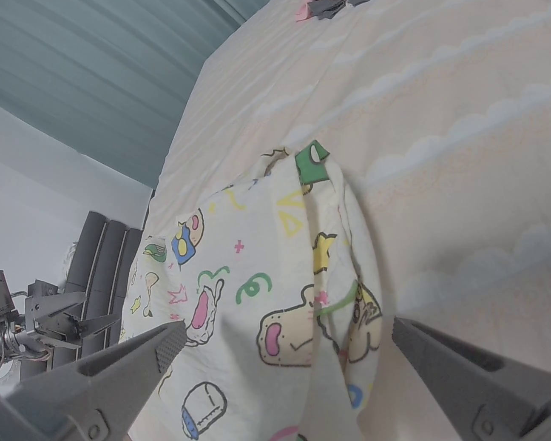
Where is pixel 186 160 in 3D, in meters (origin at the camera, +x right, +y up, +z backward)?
(-0.180, 0.120, -0.419)

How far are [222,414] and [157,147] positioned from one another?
2.008m

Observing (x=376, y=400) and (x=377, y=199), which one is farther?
(x=377, y=199)

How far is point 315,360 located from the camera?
0.254 ft

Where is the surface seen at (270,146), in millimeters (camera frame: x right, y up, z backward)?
(-5, 77, -221)

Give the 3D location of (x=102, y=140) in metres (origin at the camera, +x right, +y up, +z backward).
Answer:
(-1.423, 0.639, -1.468)

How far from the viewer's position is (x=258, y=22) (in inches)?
24.40

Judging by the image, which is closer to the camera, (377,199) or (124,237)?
(377,199)

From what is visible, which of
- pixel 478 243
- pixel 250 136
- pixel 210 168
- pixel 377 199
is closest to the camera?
pixel 478 243

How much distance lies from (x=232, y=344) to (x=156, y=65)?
166.5 cm

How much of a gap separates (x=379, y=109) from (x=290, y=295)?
0.144 metres

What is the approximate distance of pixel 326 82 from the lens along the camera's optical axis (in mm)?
199

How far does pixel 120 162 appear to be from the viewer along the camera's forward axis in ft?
5.543

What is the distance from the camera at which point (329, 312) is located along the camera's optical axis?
8.6 centimetres

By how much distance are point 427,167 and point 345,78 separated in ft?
0.430

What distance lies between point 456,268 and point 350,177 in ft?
0.278

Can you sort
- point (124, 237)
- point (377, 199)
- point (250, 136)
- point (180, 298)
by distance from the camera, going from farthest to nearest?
point (124, 237), point (250, 136), point (180, 298), point (377, 199)

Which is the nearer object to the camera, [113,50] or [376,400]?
[376,400]

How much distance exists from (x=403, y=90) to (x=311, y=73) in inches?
5.13

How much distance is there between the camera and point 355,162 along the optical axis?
14.3 centimetres

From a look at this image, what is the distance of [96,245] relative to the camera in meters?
1.409

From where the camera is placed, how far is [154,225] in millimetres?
406

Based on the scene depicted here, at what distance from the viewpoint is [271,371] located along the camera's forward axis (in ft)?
0.271
